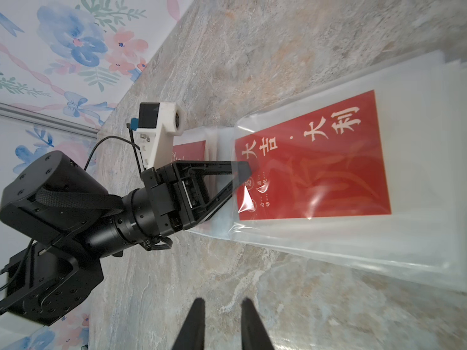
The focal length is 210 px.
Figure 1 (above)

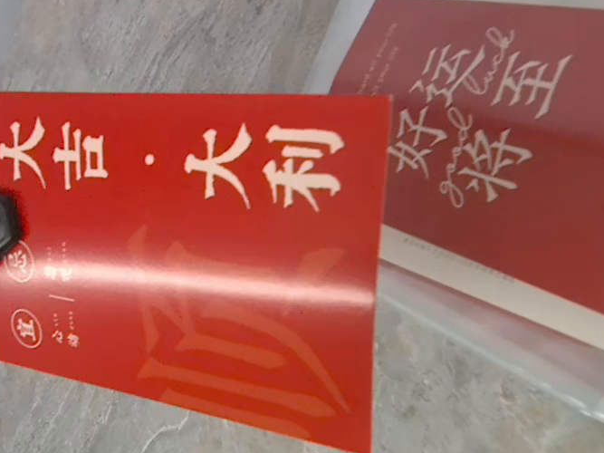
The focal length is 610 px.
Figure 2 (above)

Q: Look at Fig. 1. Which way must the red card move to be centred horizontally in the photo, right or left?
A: Left
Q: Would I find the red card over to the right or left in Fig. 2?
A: Left
